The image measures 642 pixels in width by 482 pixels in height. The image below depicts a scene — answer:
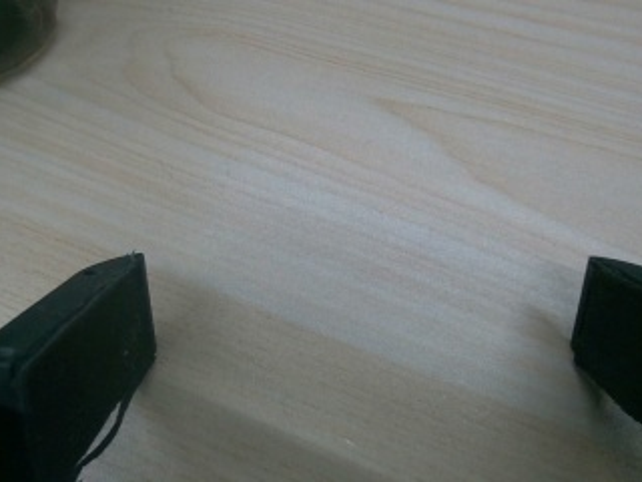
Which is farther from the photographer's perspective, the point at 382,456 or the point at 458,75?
the point at 458,75

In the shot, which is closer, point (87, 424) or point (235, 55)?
point (87, 424)

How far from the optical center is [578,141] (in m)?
0.122

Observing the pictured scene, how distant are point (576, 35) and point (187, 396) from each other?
0.157 m

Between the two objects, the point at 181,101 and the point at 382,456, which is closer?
the point at 382,456

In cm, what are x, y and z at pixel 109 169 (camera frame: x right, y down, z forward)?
(-5.8, -2.0, 12.0)

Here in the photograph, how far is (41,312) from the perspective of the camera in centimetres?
6.1

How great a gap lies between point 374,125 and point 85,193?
0.268 ft

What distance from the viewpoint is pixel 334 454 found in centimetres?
8.9

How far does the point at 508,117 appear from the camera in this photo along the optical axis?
126 millimetres

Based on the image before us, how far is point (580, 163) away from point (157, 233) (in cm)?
11.5

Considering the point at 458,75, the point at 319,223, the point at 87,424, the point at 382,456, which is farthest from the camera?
the point at 458,75

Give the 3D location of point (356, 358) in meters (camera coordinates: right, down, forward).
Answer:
(0.008, 0.026, 0.097)

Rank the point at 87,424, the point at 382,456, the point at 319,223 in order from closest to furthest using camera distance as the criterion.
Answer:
the point at 87,424 → the point at 382,456 → the point at 319,223

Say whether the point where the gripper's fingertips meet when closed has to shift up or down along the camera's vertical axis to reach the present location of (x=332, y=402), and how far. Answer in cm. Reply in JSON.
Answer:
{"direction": "down", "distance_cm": 2.8}

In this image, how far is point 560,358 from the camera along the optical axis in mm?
96

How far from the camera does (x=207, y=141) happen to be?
4.87 inches

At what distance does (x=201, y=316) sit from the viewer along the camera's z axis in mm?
102

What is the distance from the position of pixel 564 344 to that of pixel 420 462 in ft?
0.138

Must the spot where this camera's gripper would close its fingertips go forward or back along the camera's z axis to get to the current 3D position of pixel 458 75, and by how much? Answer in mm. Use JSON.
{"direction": "forward", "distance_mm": 21}

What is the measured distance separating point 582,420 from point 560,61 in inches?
4.17

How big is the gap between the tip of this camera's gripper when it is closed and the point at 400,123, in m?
0.044

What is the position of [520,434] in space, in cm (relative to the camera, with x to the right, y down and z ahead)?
(4.1, 4.0, 9.0)

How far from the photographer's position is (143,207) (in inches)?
4.52

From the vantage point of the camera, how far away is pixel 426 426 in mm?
91

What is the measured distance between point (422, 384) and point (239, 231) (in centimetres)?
5.7

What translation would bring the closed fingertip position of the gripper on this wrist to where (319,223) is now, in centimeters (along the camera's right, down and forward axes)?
(-0.9, -1.1, -0.1)
